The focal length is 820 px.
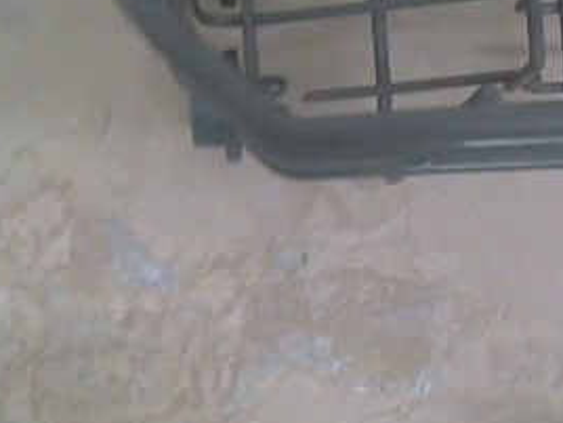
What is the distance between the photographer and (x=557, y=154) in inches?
5.70

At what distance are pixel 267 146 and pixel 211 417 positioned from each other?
16.9cm

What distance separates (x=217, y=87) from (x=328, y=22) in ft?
0.55

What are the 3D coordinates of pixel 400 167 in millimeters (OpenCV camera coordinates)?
(21, -8, 146)

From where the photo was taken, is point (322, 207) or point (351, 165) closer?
point (351, 165)

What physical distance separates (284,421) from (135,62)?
136 mm

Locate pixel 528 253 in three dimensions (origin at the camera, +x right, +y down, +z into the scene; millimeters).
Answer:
(89, 15, 288)

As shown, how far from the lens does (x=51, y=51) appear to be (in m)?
0.29

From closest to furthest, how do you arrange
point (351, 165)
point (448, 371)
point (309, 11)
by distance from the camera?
point (351, 165)
point (309, 11)
point (448, 371)

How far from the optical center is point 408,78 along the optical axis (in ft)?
0.96

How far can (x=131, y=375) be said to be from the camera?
0.28 metres

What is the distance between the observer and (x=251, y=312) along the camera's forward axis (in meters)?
0.29

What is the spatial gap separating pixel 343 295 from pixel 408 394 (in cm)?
4.2

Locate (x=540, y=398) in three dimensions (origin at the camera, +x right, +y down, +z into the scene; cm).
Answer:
(9.2, 6.6, 28.3)

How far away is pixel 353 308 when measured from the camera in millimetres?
286

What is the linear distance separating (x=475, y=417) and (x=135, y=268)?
0.427 ft

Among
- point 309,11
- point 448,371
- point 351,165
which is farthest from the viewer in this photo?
point 448,371

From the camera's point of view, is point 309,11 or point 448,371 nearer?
point 309,11

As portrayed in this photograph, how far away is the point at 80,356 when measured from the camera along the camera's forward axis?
0.934 feet

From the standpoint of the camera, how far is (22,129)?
0.29 m

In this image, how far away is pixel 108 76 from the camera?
11.57 inches

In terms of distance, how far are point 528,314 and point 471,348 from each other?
2.4 centimetres

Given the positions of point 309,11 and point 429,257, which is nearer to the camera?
point 309,11
